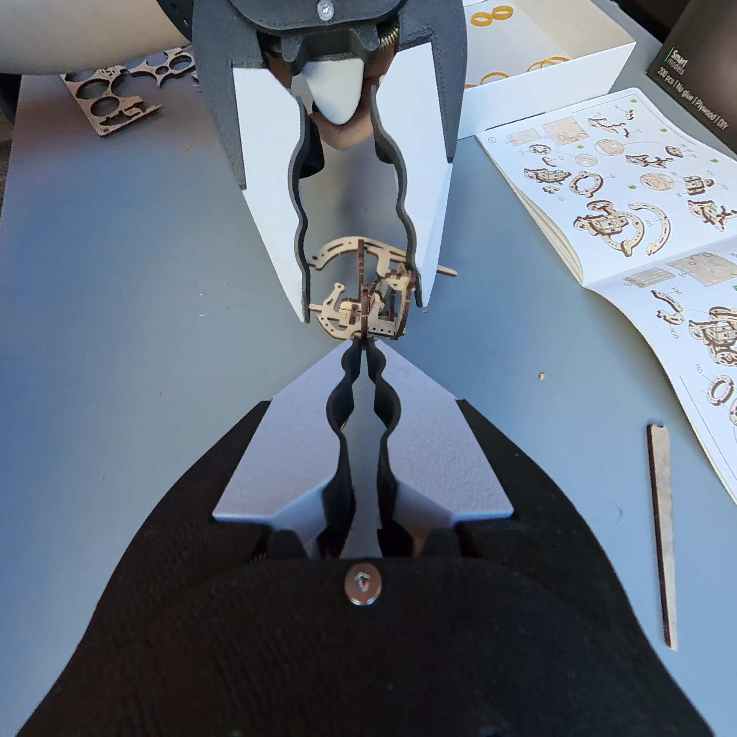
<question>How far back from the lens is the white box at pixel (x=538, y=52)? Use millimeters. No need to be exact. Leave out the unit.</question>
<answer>281</answer>
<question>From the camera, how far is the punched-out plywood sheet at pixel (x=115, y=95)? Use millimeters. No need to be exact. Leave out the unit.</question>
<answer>283</answer>
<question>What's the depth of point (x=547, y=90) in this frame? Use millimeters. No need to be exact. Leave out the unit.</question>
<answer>236</answer>
